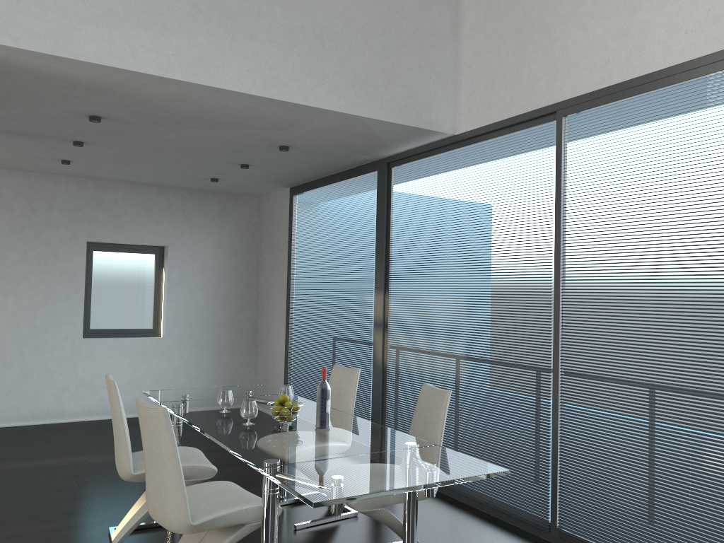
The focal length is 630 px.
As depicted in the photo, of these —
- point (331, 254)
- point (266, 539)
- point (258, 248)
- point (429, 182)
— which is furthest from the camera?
point (258, 248)

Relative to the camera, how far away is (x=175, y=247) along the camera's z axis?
7.51 metres

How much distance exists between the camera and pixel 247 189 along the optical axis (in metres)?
7.54

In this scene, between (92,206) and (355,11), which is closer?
(355,11)

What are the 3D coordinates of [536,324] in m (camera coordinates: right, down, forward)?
(1.11, 0.33, 3.98)

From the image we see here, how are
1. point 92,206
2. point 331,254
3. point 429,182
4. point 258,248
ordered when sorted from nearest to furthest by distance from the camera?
point 429,182
point 331,254
point 92,206
point 258,248

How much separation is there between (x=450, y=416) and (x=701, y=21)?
2981 millimetres

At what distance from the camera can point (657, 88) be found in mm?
3326

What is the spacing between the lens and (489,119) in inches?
175

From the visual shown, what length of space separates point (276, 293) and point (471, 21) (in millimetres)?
4010

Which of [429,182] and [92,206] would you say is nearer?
[429,182]

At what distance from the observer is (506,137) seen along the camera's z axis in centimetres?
429

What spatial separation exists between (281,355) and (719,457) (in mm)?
5077

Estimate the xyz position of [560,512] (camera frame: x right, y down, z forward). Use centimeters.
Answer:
(119, 145, 376)

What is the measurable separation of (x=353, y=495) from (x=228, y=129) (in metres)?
3.26

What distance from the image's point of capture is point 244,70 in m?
3.89

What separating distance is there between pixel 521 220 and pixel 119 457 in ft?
9.37

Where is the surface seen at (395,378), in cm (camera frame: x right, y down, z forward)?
(29, 91, 535)

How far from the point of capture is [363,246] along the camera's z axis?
230 inches

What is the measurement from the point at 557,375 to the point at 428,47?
253 centimetres

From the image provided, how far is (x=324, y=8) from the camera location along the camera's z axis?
13.7ft

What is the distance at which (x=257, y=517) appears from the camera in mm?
2917
